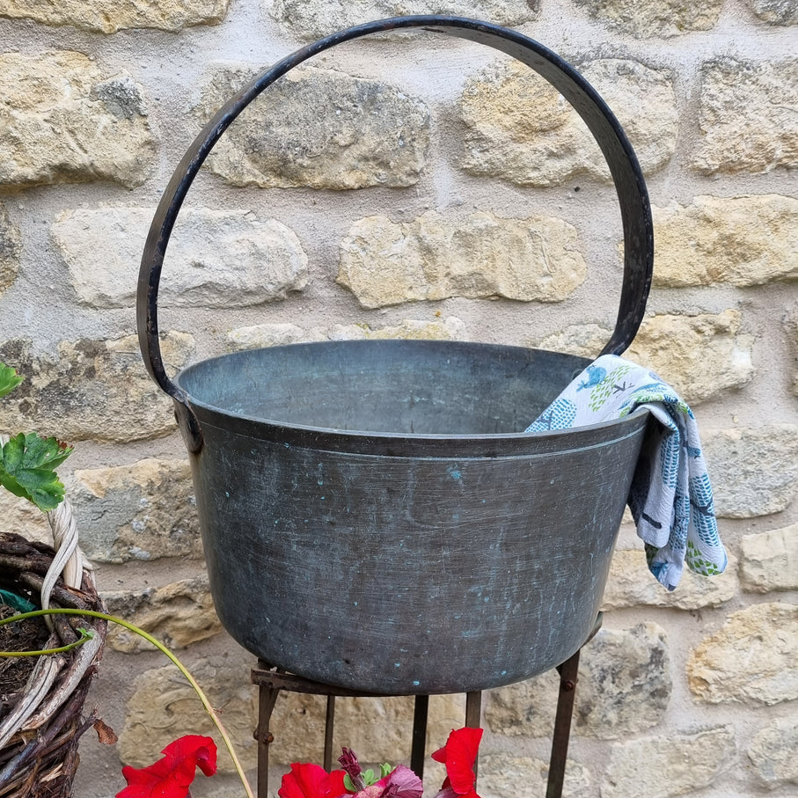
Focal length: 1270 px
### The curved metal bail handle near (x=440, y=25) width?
311 mm, roughly.

